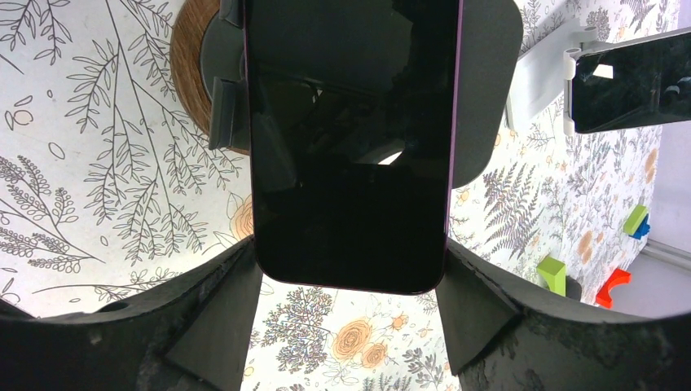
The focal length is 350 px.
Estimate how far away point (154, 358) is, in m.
0.07
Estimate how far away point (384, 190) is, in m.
0.11
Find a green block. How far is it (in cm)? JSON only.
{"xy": [639, 213], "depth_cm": 62.3}
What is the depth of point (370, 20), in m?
0.10
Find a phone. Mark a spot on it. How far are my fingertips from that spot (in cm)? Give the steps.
Where the fingertips would meet: at (346, 242), depth ≈ 14.9 cm
Phone: at (351, 72), depth ≈ 10.2 cm
Forward = object depth - fingertip depth = 10.2 - 14.9 = -4.7 cm
Right of the fingertips ≈ 0.2 cm
Down from the fingertips ≈ -5.5 cm
Total distance = √(forward² + right² + down²) = √((-4.7)² + 0.2² + (-5.5)²) = 7.2 cm
